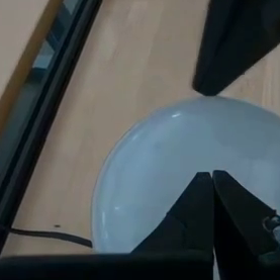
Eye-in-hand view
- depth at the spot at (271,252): 2.2 inches
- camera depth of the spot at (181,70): 13.5 inches
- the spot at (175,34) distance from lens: 14.4 inches
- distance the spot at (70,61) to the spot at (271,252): 13.8 inches
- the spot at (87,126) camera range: 13.6 inches
